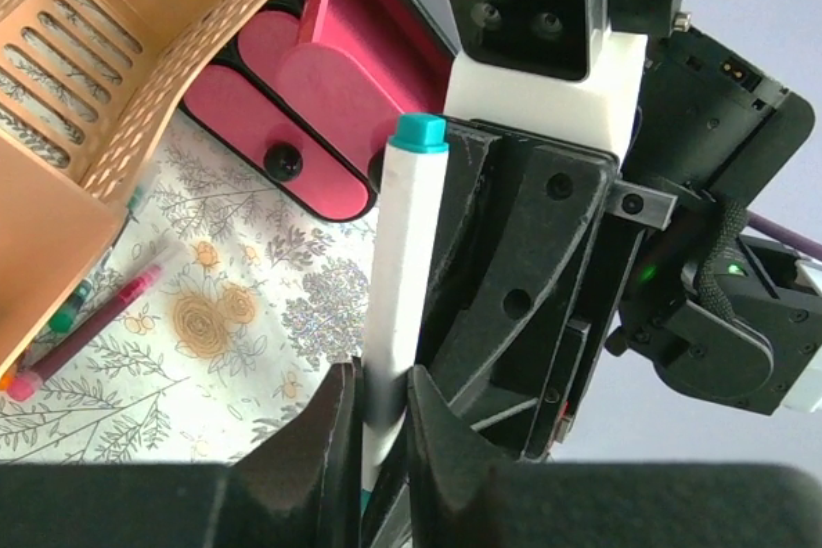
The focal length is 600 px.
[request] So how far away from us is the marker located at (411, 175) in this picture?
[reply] 12.4 cm
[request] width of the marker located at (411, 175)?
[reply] 1.2 cm
